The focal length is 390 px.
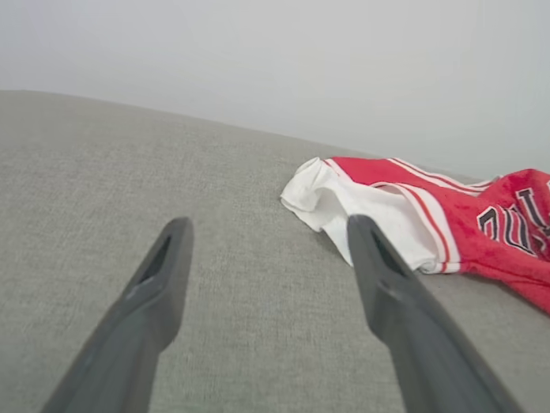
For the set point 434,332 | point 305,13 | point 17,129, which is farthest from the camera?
point 305,13

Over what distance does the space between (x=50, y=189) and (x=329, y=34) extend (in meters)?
0.38

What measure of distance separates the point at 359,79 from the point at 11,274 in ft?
1.54

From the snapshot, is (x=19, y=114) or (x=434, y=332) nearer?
(x=434, y=332)

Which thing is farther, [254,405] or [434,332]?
[254,405]

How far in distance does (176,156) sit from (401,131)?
1.242 ft

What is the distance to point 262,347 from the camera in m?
0.23

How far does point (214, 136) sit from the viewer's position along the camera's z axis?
40.7 centimetres

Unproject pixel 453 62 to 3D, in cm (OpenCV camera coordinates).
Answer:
(25.0, -20.3, 52.9)

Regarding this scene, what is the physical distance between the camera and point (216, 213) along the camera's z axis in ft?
1.00

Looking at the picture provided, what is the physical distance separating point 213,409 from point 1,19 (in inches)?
21.21

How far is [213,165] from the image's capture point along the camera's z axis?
1.176 feet

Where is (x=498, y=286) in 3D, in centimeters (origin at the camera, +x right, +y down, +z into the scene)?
(17.3, 6.1, 30.8)

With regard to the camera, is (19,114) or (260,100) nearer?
(19,114)

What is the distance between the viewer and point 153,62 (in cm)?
51.2

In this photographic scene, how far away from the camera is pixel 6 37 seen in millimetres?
484

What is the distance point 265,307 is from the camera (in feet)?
0.81

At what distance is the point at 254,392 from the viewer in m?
0.21

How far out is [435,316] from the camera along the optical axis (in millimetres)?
72

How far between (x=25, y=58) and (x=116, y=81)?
0.403 feet

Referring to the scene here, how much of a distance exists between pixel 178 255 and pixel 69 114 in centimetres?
36.0

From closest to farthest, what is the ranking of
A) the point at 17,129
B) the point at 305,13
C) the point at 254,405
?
the point at 254,405, the point at 17,129, the point at 305,13

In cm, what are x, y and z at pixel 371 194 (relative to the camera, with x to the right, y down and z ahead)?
(7.7, -1.0, 31.1)
